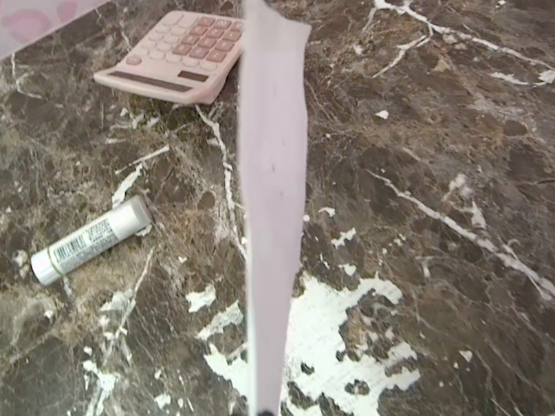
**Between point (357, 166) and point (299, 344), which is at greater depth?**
point (357, 166)

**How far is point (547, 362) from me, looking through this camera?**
around 30.6 cm

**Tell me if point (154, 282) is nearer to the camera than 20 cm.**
no

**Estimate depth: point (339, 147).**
around 40.1 cm

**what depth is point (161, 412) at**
around 32.7 cm

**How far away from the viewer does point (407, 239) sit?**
around 35.4 cm

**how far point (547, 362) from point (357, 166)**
around 17.4 cm

